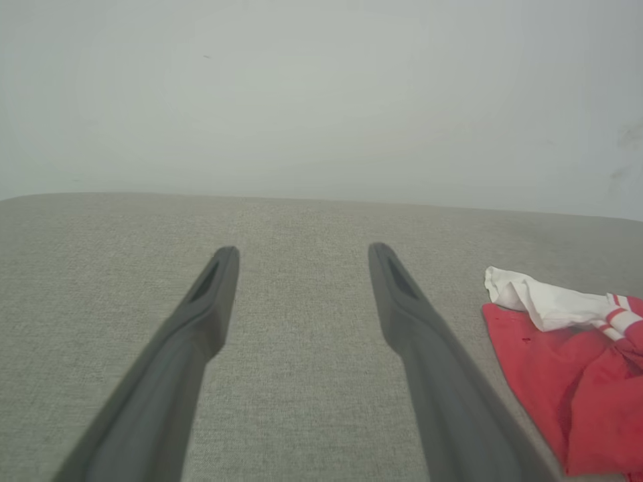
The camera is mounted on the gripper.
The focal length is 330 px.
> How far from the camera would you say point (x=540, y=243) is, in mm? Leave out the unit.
421
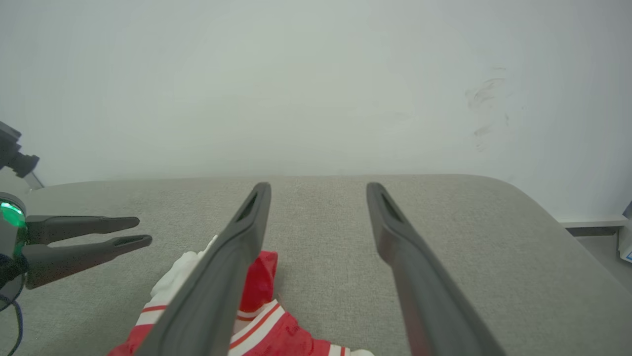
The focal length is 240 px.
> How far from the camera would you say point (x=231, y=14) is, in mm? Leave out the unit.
506
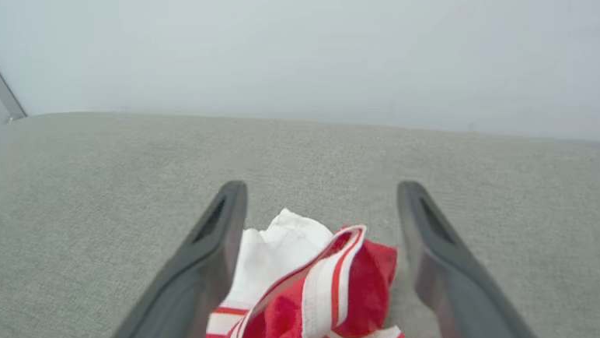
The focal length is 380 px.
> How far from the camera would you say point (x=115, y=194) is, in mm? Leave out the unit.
403
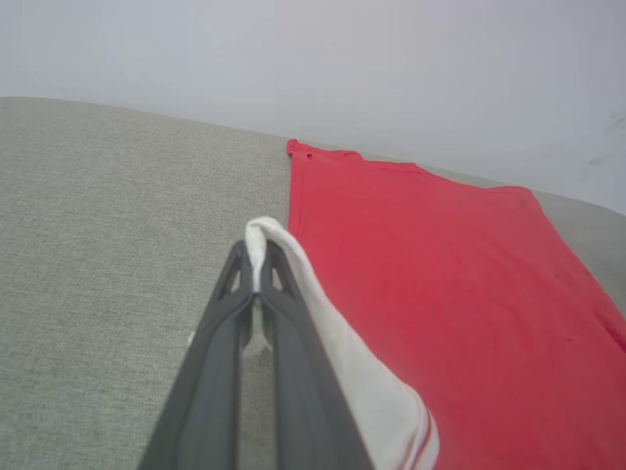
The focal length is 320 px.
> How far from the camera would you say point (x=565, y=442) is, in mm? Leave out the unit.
229
